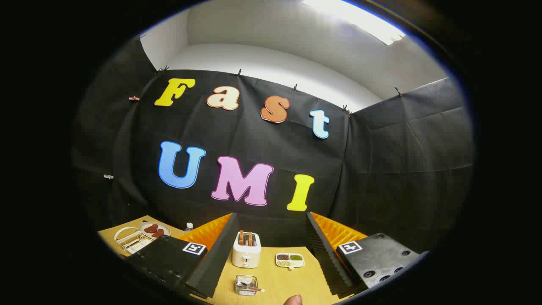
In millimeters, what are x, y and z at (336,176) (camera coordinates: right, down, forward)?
(499, 170, 1031)

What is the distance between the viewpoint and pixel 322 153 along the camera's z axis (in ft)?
3.369

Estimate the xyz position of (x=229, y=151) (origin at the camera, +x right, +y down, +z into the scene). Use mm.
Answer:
(-276, -43, 820)

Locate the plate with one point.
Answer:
(154,230)

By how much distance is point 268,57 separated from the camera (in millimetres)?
1249

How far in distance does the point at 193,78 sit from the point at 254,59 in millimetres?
772

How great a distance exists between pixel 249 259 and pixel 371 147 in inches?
45.22

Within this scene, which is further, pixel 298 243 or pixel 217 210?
pixel 298 243

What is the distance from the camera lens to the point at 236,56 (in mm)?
1126

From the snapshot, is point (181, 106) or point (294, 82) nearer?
point (181, 106)

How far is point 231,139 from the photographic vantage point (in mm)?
837

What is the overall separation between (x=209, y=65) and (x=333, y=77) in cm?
158.1

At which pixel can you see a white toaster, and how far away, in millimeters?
(246,250), 436 millimeters

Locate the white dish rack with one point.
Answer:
(129,240)

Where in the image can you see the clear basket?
(246, 284)

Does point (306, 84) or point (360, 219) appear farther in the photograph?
point (306, 84)

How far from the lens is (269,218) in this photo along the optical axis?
81.9 cm

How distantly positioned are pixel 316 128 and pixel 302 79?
0.781 meters

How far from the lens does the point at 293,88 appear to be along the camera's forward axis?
3.504ft

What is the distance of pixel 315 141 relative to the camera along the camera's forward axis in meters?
1.027

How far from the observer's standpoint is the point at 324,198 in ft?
3.167

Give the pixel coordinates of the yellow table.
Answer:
(275, 279)
